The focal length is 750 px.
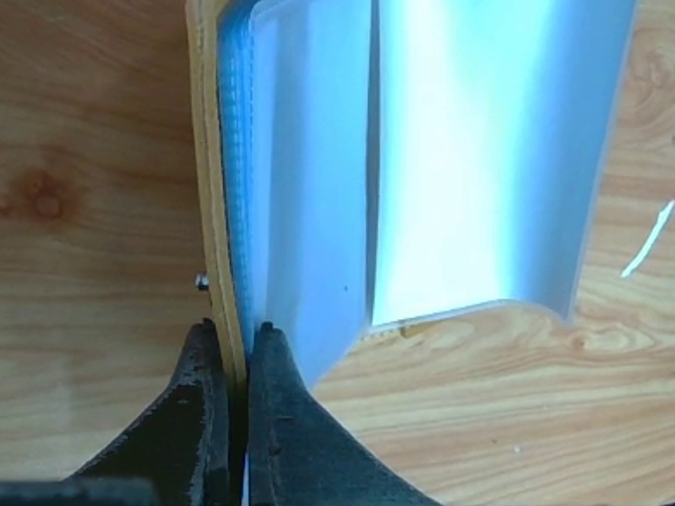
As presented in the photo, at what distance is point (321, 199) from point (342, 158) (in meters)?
0.011

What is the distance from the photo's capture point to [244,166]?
0.378ft

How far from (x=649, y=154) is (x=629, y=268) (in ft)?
0.128

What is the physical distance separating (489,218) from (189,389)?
0.117 metres

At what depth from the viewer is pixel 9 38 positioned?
0.444ft

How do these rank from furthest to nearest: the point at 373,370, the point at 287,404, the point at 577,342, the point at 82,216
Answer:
the point at 577,342 > the point at 373,370 > the point at 82,216 > the point at 287,404

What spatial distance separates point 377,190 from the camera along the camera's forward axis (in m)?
0.180

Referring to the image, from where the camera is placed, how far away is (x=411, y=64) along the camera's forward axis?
173 mm

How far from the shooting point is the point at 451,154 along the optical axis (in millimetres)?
187

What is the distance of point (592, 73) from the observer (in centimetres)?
20.0

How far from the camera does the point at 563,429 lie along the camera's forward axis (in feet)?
0.879

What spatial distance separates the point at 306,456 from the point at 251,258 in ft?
0.136

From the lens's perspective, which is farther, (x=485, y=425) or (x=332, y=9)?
(x=485, y=425)

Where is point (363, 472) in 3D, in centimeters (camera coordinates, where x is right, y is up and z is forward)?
(0.3, -2.4, 8.2)

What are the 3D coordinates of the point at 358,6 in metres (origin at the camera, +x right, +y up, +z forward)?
(0.004, 0.053, 0.160)

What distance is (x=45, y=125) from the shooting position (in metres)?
0.143

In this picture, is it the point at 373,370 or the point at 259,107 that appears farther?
the point at 373,370

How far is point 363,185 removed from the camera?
0.177 m

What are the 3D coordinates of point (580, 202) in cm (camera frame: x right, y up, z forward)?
(6.7, 1.4, 21.7)

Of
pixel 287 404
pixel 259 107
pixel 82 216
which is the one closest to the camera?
pixel 287 404

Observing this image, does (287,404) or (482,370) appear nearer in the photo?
(287,404)

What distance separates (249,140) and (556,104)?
107 mm

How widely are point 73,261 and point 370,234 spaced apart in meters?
0.071
